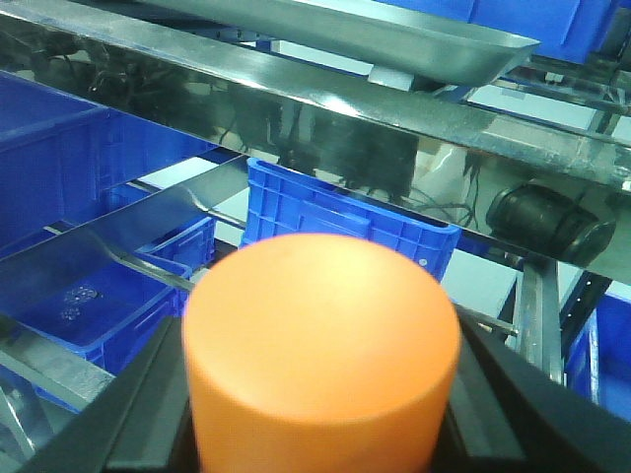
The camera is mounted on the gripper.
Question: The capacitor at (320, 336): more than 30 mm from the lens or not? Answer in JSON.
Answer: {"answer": true}

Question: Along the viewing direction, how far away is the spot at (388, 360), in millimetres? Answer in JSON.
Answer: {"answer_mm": 79}

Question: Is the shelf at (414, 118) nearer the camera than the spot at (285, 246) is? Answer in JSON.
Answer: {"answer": false}

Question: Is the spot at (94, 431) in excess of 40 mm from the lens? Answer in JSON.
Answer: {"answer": true}

